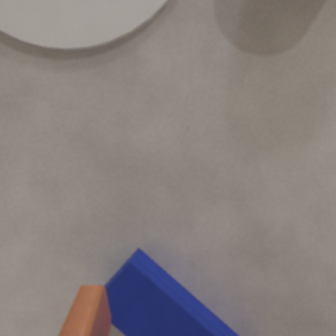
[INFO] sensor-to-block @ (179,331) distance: 16 cm
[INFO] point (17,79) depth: 18 cm
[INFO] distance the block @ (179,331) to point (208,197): 5 cm
